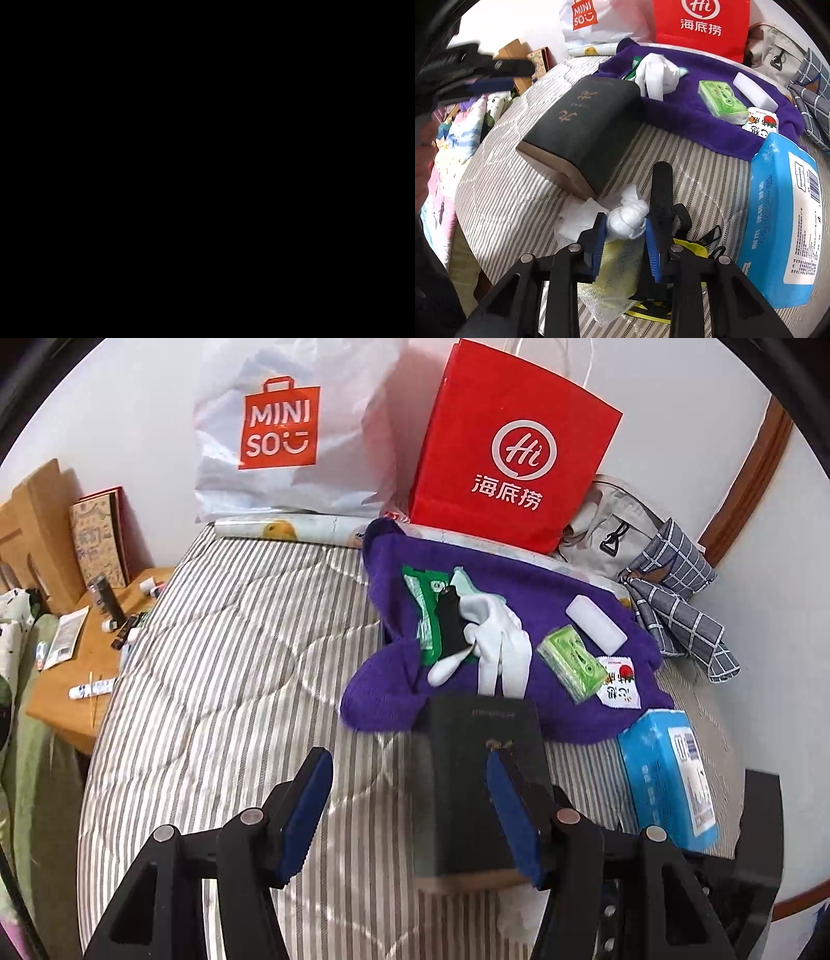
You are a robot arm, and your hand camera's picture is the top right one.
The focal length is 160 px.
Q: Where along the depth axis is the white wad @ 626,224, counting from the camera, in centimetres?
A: Approximately 11.0 cm
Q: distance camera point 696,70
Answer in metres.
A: Approximately 0.239 m
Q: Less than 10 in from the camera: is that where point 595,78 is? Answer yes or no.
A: Yes
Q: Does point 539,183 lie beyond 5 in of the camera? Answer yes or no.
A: Yes
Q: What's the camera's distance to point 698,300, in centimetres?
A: Approximately 4.3 cm
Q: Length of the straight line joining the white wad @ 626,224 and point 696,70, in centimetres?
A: Approximately 30.5 cm
